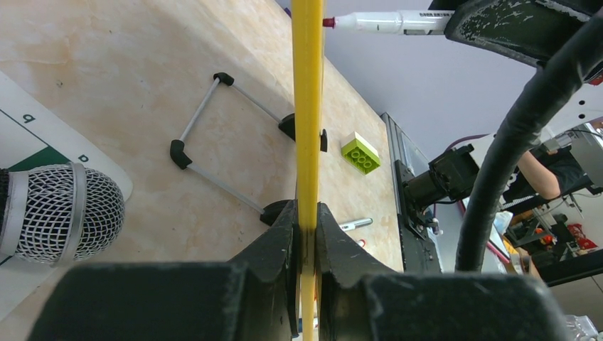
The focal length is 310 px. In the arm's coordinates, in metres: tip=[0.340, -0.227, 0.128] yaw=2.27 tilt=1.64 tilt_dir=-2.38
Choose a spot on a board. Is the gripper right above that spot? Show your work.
Board: at (40, 142)
Where the gripper would land: (193, 288)
Gap right in the picture: about -0.122 m
Gap up in the picture: about 0.053 m
Picture right, in the arm's axes = (cos(yaw), sin(yaw)) = (cos(2.27), sin(2.27)) = (-0.644, 0.765)
Picture up, in the arm's axes = (-sin(yaw), cos(yaw)) = (-0.765, -0.644)
Move = gap right * picture right + gap up * picture up = -0.122 * (-0.644, 0.765) + 0.053 * (-0.765, -0.644) = (0.038, -0.127) m
New position = tip + move = (0.340, -0.227) + (0.038, -0.127) = (0.378, -0.354) m
Length of the move = sqrt(0.038^2 + (-0.127)^2) = 0.133 m
Lined up (within 0.02 m)? 0.133 >= 0.02, so no
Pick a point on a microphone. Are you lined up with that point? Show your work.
Microphone: at (61, 199)
Where the gripper would land: (193, 288)
Gap right in the picture: about -0.091 m
Gap up in the picture: about -0.003 m
Picture right, in the arm's axes = (cos(yaw), sin(yaw)) = (cos(2.27), sin(2.27)) = (-0.644, 0.765)
Picture up, in the arm's axes = (-sin(yaw), cos(yaw)) = (-0.765, -0.644)
Move = gap right * picture right + gap up * picture up = -0.091 * (-0.644, 0.765) + (-0.003) * (-0.765, -0.644) = (0.061, -0.068) m
New position = tip + move = (0.340, -0.227) + (0.061, -0.068) = (0.401, -0.295) m
Length of the move = sqrt(0.061^2 + (-0.068)^2) = 0.091 m
Lined up (within 0.02 m)? 0.091 >= 0.02, so no
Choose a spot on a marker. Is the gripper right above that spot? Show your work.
Marker: at (411, 23)
Where the gripper would land: (193, 288)
Gap right in the picture: about -0.015 m (measured in the arm's xy plane; from this camera angle, the point appears right of the landing spot)
Gap up in the picture: about 0.046 m
Picture right, in the arm's axes = (cos(yaw), sin(yaw)) = (cos(2.27), sin(2.27)) = (-0.644, 0.765)
Picture up, in the arm's axes = (-sin(yaw), cos(yaw)) = (-0.765, -0.644)
Move = gap right * picture right + gap up * picture up = -0.015 * (-0.644, 0.765) + 0.046 * (-0.765, -0.644) = (-0.026, -0.041) m
New position = tip + move = (0.340, -0.227) + (-0.026, -0.041) = (0.314, -0.268) m
Length of the move = sqrt((-0.026)^2 + (-0.041)^2) = 0.049 m
Lined up (within 0.02 m)? 0.049 >= 0.02, so no
